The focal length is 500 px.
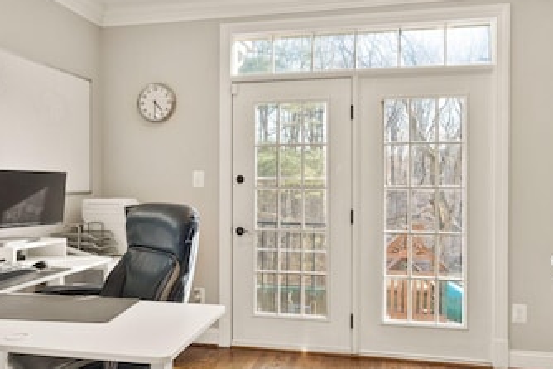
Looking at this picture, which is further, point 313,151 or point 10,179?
point 313,151

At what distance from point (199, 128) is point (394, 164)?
1.48 metres

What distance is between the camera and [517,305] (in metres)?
3.41

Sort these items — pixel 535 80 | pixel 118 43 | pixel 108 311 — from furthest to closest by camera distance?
pixel 118 43
pixel 535 80
pixel 108 311

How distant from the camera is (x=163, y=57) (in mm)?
3920

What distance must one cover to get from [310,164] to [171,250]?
1.69 m

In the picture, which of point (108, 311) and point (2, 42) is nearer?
point (108, 311)

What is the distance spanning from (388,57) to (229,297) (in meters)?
2.11

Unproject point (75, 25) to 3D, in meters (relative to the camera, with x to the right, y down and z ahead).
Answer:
(-1.50, -1.18, 3.67)

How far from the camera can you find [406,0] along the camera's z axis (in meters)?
3.52

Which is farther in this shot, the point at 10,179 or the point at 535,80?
the point at 535,80

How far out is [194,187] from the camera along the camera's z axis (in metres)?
3.86

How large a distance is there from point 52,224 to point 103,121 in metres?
1.27

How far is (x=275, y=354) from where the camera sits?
3649mm

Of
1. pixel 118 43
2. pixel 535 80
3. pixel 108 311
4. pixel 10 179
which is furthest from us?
pixel 118 43

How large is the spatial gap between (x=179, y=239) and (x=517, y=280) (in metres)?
2.39

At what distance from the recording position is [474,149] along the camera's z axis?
347 centimetres

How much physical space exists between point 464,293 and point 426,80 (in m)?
1.49

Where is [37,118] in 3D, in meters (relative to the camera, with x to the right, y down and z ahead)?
(-1.56, -0.43, 3.21)

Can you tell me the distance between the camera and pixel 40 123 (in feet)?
10.6

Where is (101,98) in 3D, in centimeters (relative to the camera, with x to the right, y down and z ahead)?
(-142, -70, 403)

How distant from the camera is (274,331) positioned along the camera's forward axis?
12.3 feet

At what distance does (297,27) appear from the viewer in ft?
12.0
